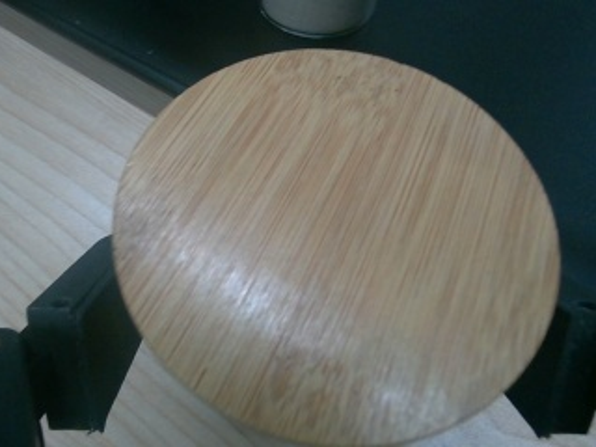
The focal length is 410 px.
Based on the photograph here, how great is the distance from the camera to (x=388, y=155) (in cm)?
6.2

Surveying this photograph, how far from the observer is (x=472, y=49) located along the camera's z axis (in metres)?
0.191

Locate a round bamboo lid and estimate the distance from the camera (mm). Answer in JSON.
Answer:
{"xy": [339, 246], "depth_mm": 55}

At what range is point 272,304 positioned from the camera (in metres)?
0.050

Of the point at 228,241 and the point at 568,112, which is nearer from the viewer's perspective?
the point at 228,241

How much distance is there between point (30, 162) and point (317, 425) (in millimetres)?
173

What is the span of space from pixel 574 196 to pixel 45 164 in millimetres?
211

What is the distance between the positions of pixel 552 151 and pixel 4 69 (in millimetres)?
249

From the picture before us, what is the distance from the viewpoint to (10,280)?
141 millimetres

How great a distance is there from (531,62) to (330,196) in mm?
179

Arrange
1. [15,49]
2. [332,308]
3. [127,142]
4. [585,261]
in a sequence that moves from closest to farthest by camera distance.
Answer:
[332,308]
[585,261]
[127,142]
[15,49]

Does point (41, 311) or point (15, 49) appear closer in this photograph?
point (41, 311)

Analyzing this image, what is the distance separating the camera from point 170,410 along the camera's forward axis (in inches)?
4.95

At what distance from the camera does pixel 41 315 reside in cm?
5.9

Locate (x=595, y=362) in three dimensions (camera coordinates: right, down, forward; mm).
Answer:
(48, 22, 69)

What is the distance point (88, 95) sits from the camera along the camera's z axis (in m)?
0.181

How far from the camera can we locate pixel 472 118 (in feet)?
0.217

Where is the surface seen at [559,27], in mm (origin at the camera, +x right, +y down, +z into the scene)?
(123, -93, 202)
